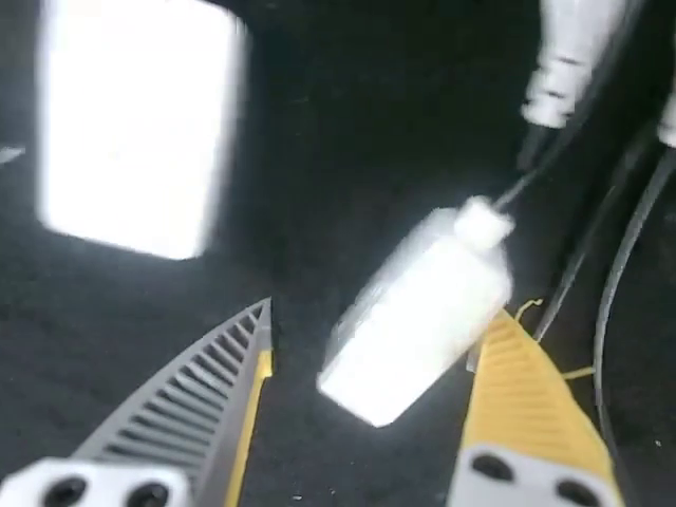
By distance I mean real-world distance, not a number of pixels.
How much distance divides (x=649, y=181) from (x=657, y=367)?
0.196 feet

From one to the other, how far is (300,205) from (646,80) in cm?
8.5

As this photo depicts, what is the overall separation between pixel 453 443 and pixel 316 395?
1.91 inches

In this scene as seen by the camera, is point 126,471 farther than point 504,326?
No

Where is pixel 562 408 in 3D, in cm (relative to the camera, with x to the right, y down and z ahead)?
(4.3, 2.9, 8.9)

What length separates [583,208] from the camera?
0.122m

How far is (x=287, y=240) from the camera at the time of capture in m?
0.127

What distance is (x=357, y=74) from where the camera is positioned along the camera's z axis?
0.361ft

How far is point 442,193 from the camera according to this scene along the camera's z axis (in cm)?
12.1

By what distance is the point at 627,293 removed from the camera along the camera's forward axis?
0.132 m

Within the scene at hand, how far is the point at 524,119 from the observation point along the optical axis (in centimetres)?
11.4

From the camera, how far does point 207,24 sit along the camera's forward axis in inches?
3.46

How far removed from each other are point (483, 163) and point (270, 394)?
91mm

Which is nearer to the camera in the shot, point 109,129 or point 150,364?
point 109,129

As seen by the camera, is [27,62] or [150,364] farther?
[150,364]

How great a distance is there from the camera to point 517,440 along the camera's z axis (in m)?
0.082

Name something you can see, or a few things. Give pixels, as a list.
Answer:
- blurred white plug (417, 306)

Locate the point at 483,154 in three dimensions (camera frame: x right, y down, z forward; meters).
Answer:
(0.038, -0.023, 0.117)
